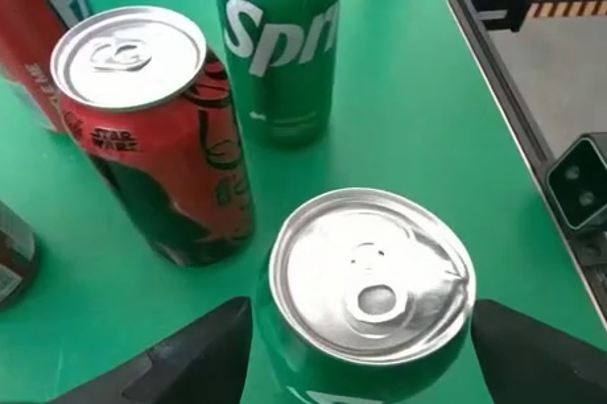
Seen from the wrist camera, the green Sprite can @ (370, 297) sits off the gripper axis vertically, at 4 mm up.
